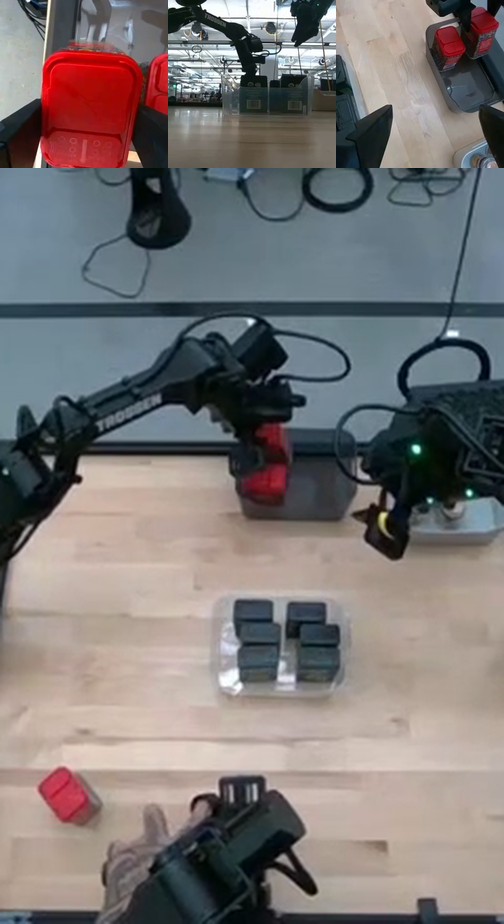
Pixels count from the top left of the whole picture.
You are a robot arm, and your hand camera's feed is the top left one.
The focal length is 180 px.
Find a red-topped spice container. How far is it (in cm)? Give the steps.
Position in the image: (86, 109)
Endpoints: (41, 102), (136, 111)
Span in pixels = √((136 - 41)² + (111 - 102)²) = 95 px
Physical span ≈ 4.7 cm
Depth = focal length · physical span / span in pixels = 180 · 4.7 / 95 = 8.9 cm
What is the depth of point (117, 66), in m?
0.081
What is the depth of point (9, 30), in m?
1.124
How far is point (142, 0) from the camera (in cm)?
19.6
